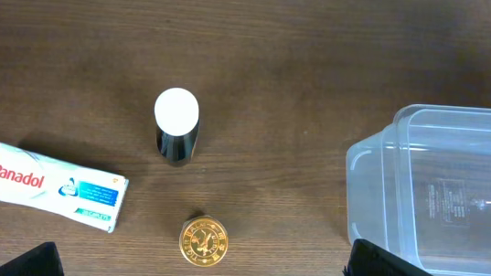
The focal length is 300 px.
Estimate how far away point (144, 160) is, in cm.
30.4
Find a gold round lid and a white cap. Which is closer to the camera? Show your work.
Gold round lid: at (203, 243), depth ~ 24.2 cm
White cap: at (176, 104), depth ~ 20.1 cm
Compare the depths: 20.1 < 24.2
Answer: white cap
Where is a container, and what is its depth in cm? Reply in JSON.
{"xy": [422, 166], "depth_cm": 32.3}
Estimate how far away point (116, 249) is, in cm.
28.5
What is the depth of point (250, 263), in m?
0.291
